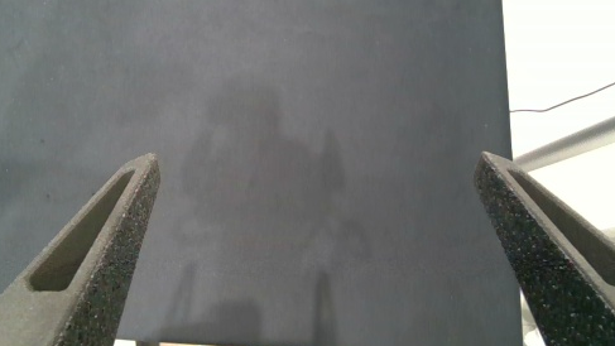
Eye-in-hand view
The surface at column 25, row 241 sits 28.6cm from the camera.
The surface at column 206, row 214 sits 32.3cm from the camera.
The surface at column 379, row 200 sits 36.1cm from the camera.
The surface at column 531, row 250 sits 9.9cm from the camera.
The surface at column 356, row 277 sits 33.9cm from the camera.
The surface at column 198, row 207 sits 32.3cm from the camera.
